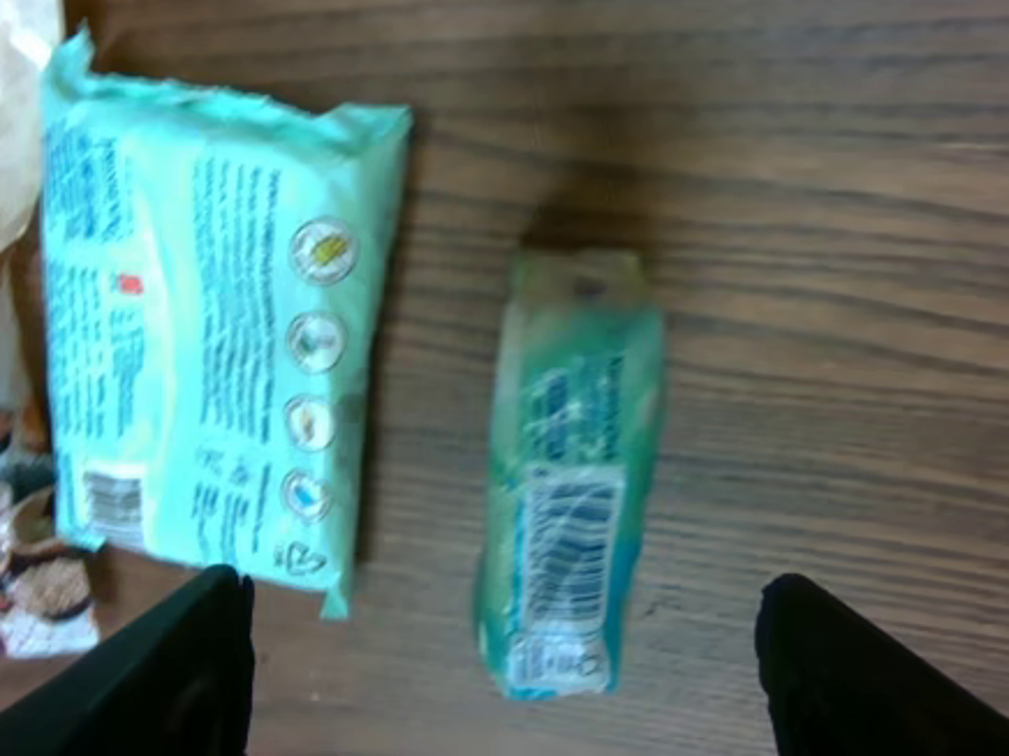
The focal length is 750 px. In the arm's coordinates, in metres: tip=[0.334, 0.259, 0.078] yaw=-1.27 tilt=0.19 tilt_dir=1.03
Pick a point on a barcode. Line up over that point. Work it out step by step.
Barcode: pixel (570, 502)
Going straight down, the gripper lands at: (549, 492)
Gap right in the picture: about 0.004 m
Gap up in the picture: about -0.002 m
Picture right, in the arm's axes = (cos(yaw), sin(yaw)) = (cos(-1.27), sin(-1.27)) = (0.296, -0.955)
Picture up, in the arm's axes = (-sin(yaw), cos(yaw)) = (0.955, 0.296)
Move = gap right * picture right + gap up * picture up = 0.004 * (0.296, -0.955) + (-0.002) * (0.955, 0.296) = (-0.001, -0.004) m
Goal = tip + move = (0.334, 0.259) + (-0.001, -0.004) = (0.333, 0.255) m
Distance to move = sqrt((-0.001)^2 + (-0.004)^2) = 0.004 m
Lined up already (within 0.02 m)? 0.004 < 0.02, so yes
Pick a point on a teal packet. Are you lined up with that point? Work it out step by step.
Teal packet: pixel (221, 193)
Going straight down, the gripper lands at: (549, 492)
Gap right in the picture: about -0.067 m
Gap up in the picture: about 0.046 m
Picture right, in the arm's axes = (cos(yaw), sin(yaw)) = (cos(-1.27), sin(-1.27)) = (0.296, -0.955)
Picture up, in the arm's axes = (-sin(yaw), cos(yaw)) = (0.955, 0.296)
Move = gap right * picture right + gap up * picture up = -0.067 * (0.296, -0.955) + 0.046 * (0.955, 0.296) = (0.024, 0.078) m
Goal = tip + move = (0.334, 0.259) + (0.024, 0.078) = (0.358, 0.337) m
Distance to move = sqrt(0.024^2 + 0.078^2) = 0.082 m
Lined up (within 0.02 m)? 0.082 >= 0.02, so no
